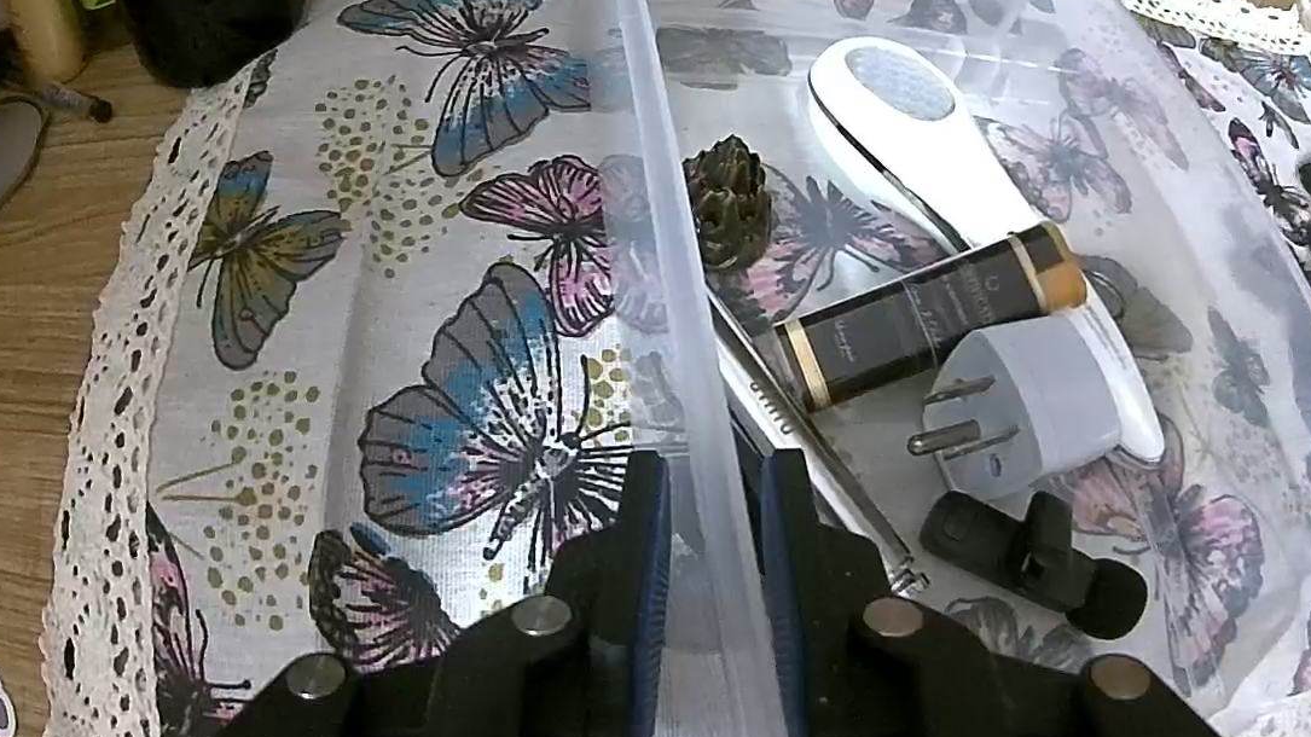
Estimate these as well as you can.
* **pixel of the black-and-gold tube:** (x=932, y=318)
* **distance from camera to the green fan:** Not in view
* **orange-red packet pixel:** Not found
